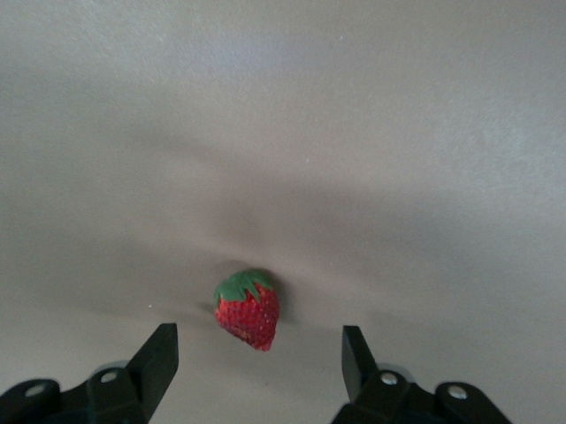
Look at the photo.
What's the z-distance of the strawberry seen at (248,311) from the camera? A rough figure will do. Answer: I'd say 158 mm.
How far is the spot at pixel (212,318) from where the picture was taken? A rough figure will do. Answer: Maybe 187 mm.
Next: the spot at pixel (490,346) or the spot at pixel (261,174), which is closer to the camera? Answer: The spot at pixel (261,174), I think.
